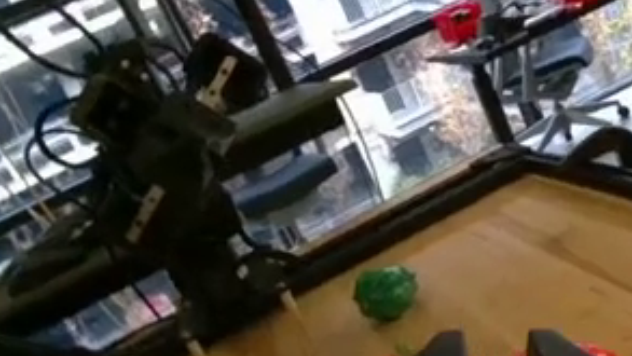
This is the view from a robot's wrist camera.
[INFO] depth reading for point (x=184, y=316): 0.80 m
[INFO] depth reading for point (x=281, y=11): 3.83 m
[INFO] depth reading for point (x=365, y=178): 3.92 m
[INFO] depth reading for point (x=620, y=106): 3.99 m
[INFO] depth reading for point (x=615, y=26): 4.04 m
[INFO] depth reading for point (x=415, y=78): 3.88 m
